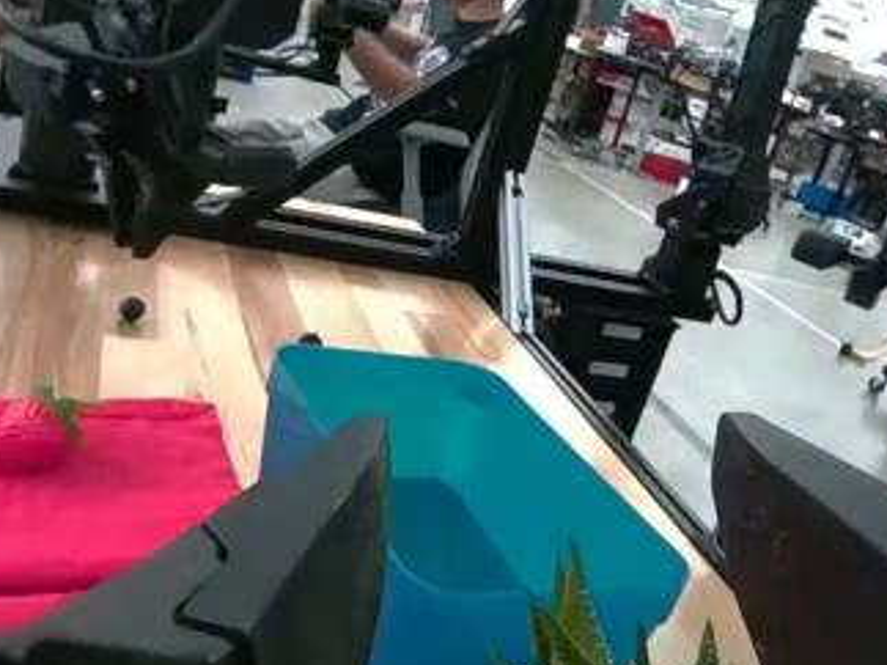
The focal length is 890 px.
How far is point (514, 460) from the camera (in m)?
0.45
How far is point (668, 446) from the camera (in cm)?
277.6
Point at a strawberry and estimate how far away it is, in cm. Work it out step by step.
Pixel: (34, 443)
Endpoints: (16, 473), (58, 395)
Size in pixels = √((58 - 16)² + (473 - 395)²) = 89 px
Real size ≈ 3.7 cm
Distance = focal length × real size / size in pixels = 890 × 3.7 / 89 = 37.0 cm
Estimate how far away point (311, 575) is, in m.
0.07
